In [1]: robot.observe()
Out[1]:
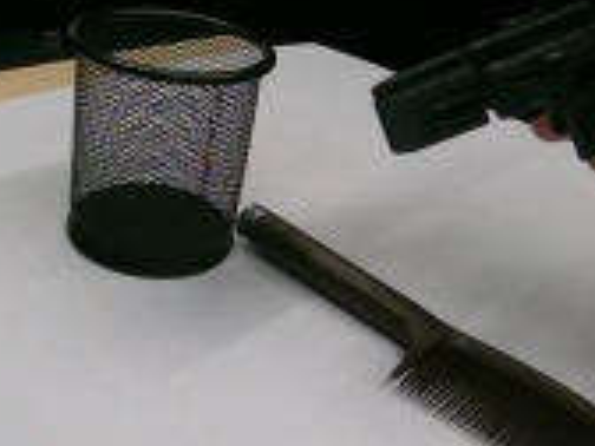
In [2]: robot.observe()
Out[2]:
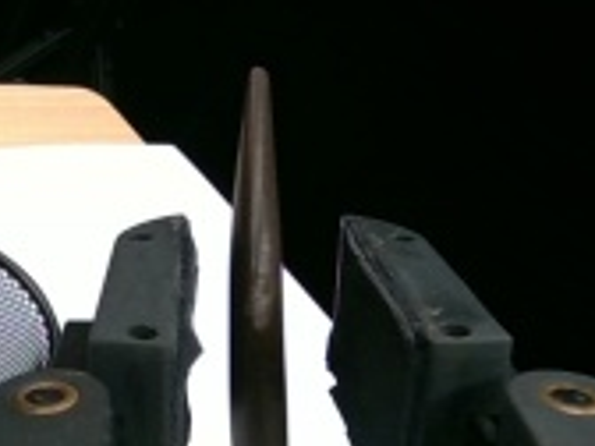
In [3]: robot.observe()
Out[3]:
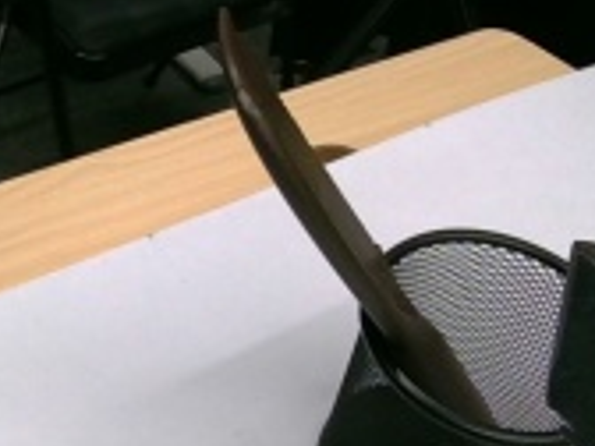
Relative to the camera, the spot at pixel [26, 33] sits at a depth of 39.5 in.
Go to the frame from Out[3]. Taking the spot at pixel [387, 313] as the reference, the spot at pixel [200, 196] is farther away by 9.2 in.
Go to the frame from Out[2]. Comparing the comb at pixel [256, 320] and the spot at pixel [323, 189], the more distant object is the spot at pixel [323, 189].
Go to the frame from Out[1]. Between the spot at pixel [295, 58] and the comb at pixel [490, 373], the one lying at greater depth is the spot at pixel [295, 58].
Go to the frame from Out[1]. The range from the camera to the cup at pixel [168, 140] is 12.5 in.
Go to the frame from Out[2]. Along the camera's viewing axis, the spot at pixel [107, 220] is 20.5 in out.
